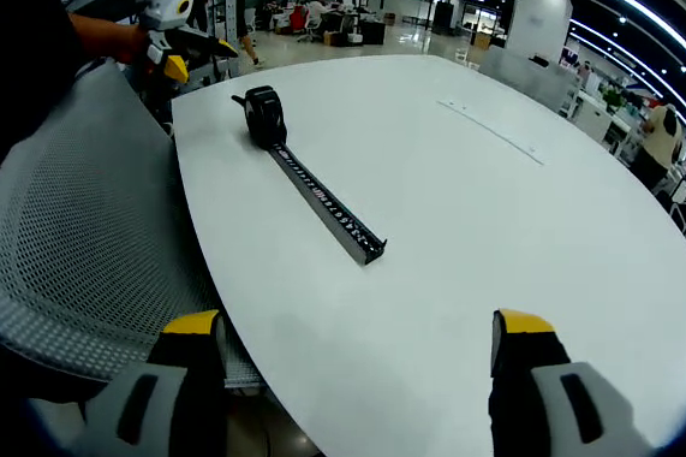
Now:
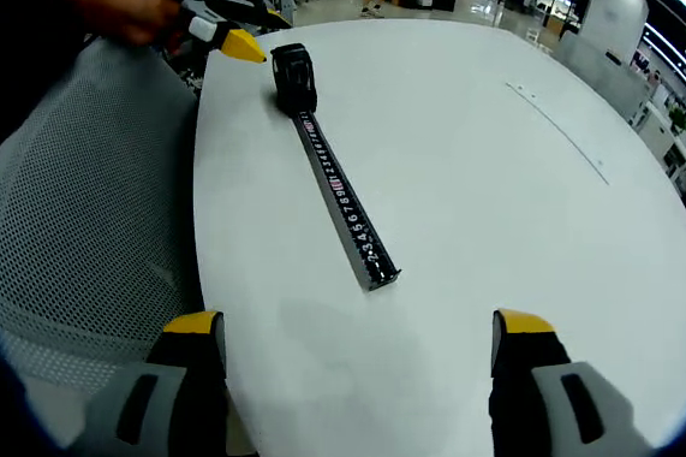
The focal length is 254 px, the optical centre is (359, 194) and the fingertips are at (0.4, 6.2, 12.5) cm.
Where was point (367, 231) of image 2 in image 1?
[352, 221]
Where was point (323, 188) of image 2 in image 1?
[309, 198]
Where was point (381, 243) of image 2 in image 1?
[365, 227]
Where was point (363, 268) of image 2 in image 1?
[357, 248]
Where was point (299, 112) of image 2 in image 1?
[273, 144]
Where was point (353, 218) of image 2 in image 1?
[339, 214]
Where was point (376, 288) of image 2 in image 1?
[370, 261]
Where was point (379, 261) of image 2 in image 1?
[366, 240]
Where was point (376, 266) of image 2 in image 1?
[365, 244]
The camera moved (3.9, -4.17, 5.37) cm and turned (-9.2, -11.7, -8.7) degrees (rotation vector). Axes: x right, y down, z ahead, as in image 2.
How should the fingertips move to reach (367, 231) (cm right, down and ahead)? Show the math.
Match in image 1: (352, 221)
Lens distortion: small
Without the rotation = (352, 221) rotated by (9.2, 11.7, 8.7) degrees = (403, 183)
Shift in y = 183 - 231 = -48 px
Pixels from centre = 183 - 194 = -11 px
Depth = (focal length · move down - pixels from centre · move ahead) / shift = (254 · (-4.17) - (-11) · 5.37) / (-48) = (-1059.18 - (-59.07)) / (-48) = -1000.11 / (-48) = 20.8 cm
Right of the camera = (x - centre x) · depth / focal length = (367 - 359) · 20.8 / 254 = 0.7 cm
Down from the camera = (y - centre y) · depth / focal length = (231 - 194) · 20.8 / 254 = 3.0 cm
Offset = (right, down, depth) - fingertips = (0.7, 3.0, 20.8) - (0.4, 6.2, 12.5) = (0.3, -3.2, 8.3) cm
Between the fingers? no
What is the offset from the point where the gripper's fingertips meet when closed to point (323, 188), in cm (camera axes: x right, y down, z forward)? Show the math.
Match in image 1: (309, 198)
Lens distortion: small
Without the rotation = (309, 198) rotated by (9.2, 11.7, 8.7) degrees = (364, 154)
Shift in x = 364 - 323 = 41 px
Pixels from centre = 364 - 359 = 5 px
Depth = (focal length · move right - pixels from centre · move ahead) / shift = (254 · 3.9 - 5 · 5.37) / 41 = (990.6 - 26.85) / 41 = 963.75 / 41 = 23.5 cm
Right of the camera = (x - centre x) · depth / focal length = (323 - 359) · 23.5 / 254 = -3.3 cm
Down from the camera = (y - centre y) · depth / focal length = (188 - 194) · 23.5 / 254 = -0.6 cm
Offset = (right, down, depth) - fingertips = (-3.3, -0.6, 23.5) - (0.4, 6.2, 12.5) = (-3.7, -6.8, 11.0) cm
Between the fingers? no
